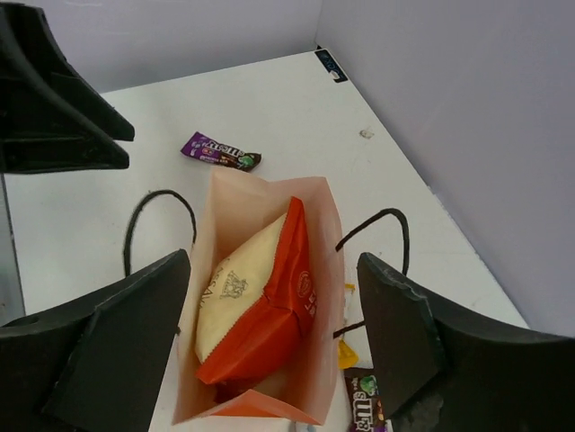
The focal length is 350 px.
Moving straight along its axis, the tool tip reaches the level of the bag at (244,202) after 15.8 cm.
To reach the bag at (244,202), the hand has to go left.
